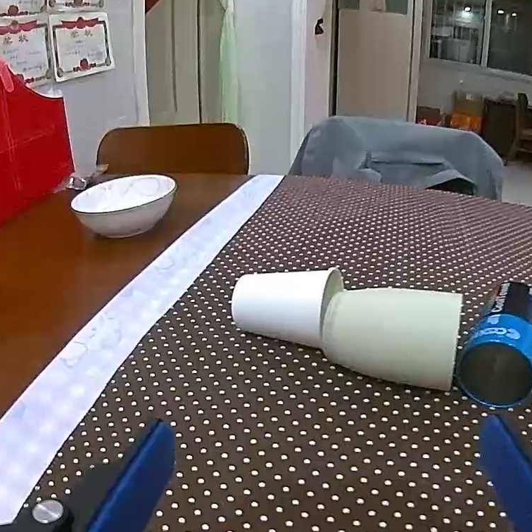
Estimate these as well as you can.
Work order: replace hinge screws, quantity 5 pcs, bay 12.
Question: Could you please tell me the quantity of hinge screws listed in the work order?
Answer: The quantity listed is 5 pcs.

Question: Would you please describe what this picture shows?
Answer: A table partly covered with a dotted cloth holds a bowl, two cups lying on their sides and a blue and black cylinder, with chairs and a room behind it.

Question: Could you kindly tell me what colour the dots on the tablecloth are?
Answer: The dots are white.

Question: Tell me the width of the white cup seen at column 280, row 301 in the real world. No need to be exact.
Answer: 59 millimeters

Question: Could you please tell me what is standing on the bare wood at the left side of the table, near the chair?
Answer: A white bowl

